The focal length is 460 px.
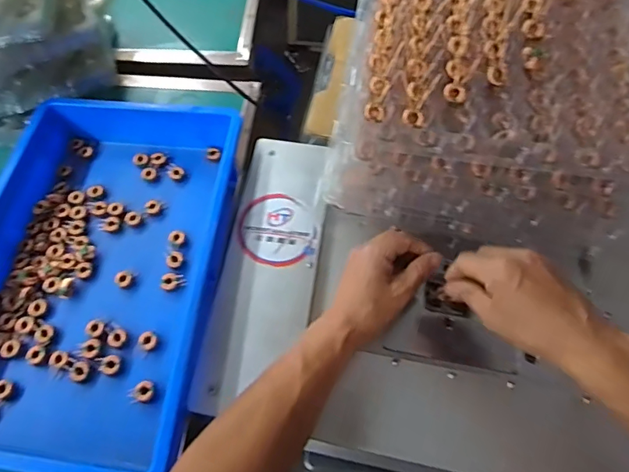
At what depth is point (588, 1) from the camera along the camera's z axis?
515 millimetres

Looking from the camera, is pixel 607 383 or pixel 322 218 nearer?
pixel 607 383

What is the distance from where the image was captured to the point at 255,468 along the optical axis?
0.402 m

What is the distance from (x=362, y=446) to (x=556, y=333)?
0.667ft

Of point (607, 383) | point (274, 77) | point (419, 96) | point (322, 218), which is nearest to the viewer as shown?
point (607, 383)

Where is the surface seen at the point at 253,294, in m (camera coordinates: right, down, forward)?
(-0.071, 0.063, 0.526)

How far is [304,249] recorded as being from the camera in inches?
21.79

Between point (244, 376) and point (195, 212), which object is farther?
point (195, 212)

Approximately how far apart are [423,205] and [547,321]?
0.602ft

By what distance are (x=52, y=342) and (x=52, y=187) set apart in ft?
0.697

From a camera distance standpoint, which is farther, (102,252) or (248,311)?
(102,252)

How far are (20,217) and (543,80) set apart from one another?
0.622 metres

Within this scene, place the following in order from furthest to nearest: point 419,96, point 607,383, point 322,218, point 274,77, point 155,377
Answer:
point 274,77
point 322,218
point 155,377
point 419,96
point 607,383

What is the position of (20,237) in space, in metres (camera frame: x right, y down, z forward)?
(-0.377, 0.002, 0.557)

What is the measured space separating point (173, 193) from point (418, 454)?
16.20 inches

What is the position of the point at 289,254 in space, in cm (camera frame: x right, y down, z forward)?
(-3.2, 1.9, 55.0)

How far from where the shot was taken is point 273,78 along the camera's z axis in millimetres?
1653

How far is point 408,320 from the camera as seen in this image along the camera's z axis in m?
0.602

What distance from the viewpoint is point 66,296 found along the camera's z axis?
1.781 ft

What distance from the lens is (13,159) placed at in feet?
1.793

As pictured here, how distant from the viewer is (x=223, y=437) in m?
0.399

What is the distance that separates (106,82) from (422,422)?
2.081ft

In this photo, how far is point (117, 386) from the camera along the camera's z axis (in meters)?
0.508
